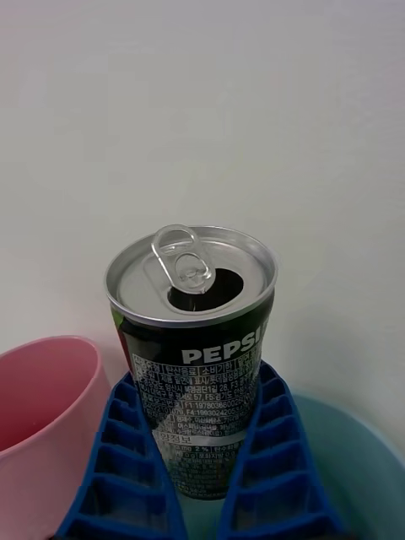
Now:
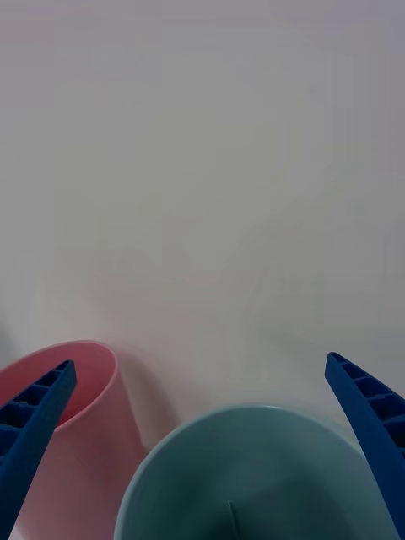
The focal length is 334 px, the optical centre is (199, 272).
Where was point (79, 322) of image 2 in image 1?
[55, 318]
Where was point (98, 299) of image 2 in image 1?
[74, 291]
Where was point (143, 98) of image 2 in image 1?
[114, 56]
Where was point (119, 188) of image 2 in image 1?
[91, 165]
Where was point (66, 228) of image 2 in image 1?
[33, 215]
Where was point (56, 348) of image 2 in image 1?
[31, 348]
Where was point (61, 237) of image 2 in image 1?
[28, 226]
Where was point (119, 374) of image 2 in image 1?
[102, 370]
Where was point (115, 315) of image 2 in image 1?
[94, 307]
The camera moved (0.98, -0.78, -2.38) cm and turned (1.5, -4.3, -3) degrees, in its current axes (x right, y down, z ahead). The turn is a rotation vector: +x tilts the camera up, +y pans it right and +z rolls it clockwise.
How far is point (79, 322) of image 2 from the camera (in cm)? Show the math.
Same point in image 1: (55, 318)
Lens distortion: small
Corrected for the turn = (55, 318) rotated by (-1.5, 4.3, 3) degrees = (81, 319)
Parallax in y = 319 - 322 = -3 px, too small to triangulate
Estimated depth ≈ 45.9 cm
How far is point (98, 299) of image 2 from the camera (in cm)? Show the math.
Same point in image 1: (74, 291)
Lens distortion: small
Corrected for the turn = (74, 291) rotated by (-1.5, 4.3, 3) degrees = (101, 293)
Parallax in y = 293 - 299 = -6 px, too small to triangulate
Estimated depth ≈ 40.4 cm
